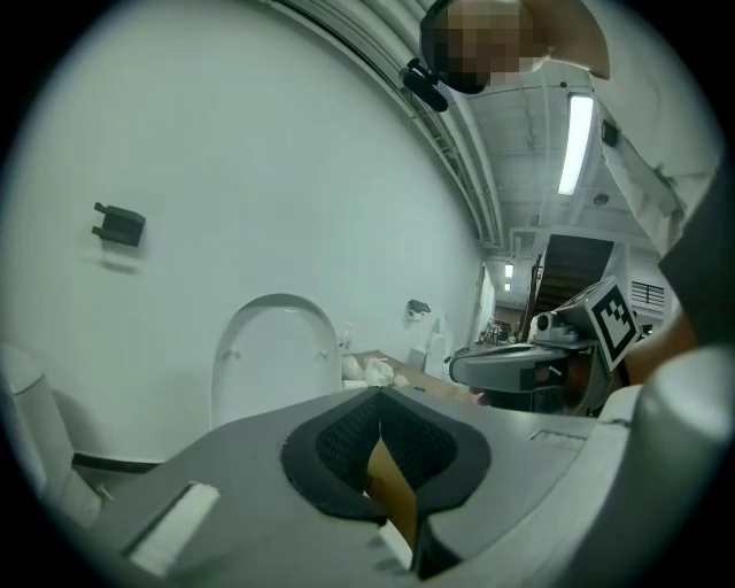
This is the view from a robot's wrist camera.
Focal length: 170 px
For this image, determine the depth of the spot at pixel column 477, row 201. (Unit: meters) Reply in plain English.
Along the camera's viewing axis, the spot at pixel column 477, row 201 is 1.96 m out.
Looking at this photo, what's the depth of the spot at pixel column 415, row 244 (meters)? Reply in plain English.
Judging by eye, the spot at pixel column 415, row 244 is 1.36 m from the camera.
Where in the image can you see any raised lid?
column 275, row 356
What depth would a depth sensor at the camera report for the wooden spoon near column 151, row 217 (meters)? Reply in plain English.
The camera can't see the wooden spoon from here.
